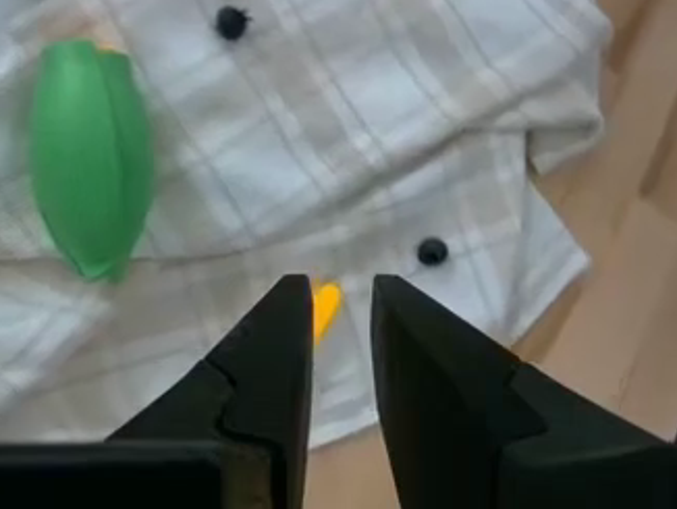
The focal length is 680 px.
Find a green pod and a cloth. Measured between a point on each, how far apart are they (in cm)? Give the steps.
Green pod: at (90, 136), depth ≈ 24.2 cm
Cloth: at (354, 127), depth ≈ 32.6 cm
Offset across the image ≈ 10.3 cm
Depth offset = 32.6 - 24.2 = 8.4 cm
Distance = sqrt(offset across the image^2 + depth offset^2) = sqrt(10.3^2 + 8.4^2) = 13.3 cm
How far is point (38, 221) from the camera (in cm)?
26.3
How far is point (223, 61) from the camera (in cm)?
30.0
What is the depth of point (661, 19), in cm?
42.0
